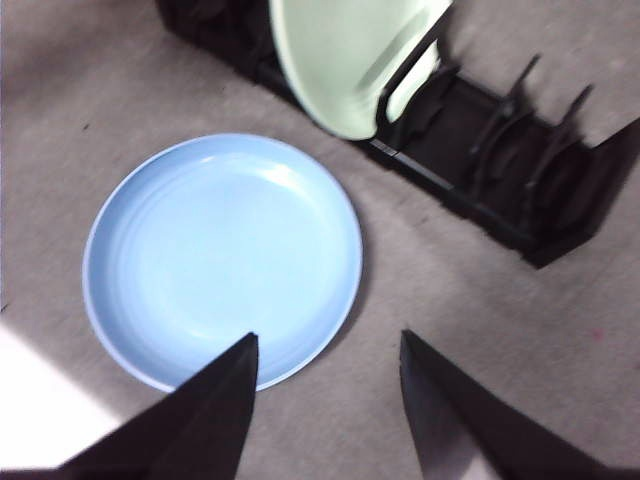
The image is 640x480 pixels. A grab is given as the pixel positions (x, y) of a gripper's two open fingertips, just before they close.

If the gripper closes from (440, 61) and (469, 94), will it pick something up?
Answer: No

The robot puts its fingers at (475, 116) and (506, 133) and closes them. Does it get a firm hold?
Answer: Yes

